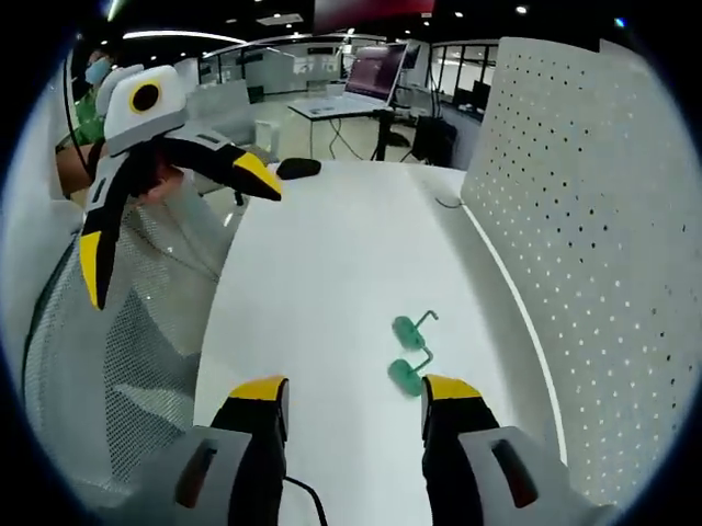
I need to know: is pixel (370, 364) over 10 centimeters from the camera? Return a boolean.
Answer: True
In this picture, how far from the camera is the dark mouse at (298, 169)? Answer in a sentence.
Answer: The distance from the camera to the dark mouse at (298, 169) is 45.1 centimeters.
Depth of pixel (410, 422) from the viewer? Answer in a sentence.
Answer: From the viewpoint of this photo, pixel (410, 422) is 18.4 centimeters away.
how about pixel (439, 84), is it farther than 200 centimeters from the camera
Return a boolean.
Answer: True
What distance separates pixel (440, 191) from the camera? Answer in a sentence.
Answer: Pixel (440, 191) is at a depth of 46.7 centimeters.
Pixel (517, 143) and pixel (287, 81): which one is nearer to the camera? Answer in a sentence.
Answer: Of pixel (517, 143) and pixel (287, 81), the camera is closer to pixel (517, 143).
